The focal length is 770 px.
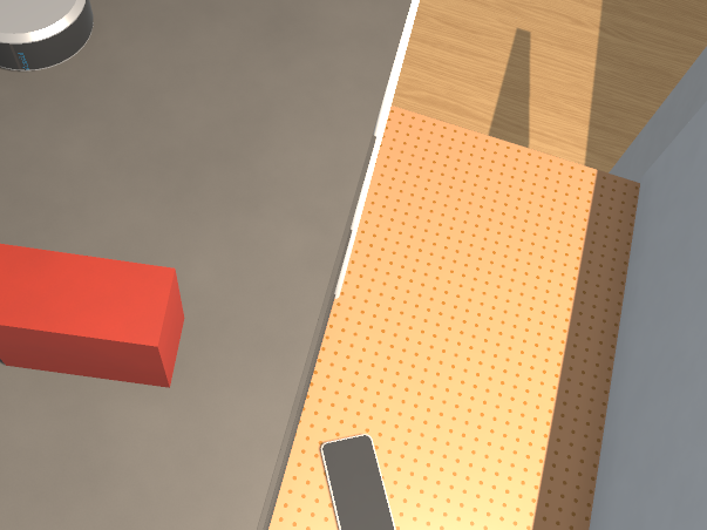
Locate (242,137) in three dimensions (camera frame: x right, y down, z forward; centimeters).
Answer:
(-7.5, -8.6, 51.4)

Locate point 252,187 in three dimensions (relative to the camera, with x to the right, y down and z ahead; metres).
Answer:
(-0.066, -0.051, 0.498)

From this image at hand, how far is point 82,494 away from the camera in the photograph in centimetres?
40.1

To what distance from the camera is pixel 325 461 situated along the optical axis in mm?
1009

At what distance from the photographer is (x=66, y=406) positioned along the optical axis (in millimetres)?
420

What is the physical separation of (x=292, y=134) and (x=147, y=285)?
0.179 meters

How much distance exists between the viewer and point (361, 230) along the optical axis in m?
1.181

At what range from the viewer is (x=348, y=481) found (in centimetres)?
100.2

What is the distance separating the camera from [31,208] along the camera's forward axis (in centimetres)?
47.1

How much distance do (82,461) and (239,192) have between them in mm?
190

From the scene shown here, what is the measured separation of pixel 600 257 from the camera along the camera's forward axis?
3.981ft

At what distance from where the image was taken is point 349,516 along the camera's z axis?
0.982 metres

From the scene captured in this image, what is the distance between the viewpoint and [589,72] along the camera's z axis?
224.3 cm

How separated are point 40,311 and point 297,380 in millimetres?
148

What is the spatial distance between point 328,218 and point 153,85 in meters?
0.157

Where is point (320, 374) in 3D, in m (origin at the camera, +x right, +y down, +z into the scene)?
(-0.046, 0.153, 1.070)
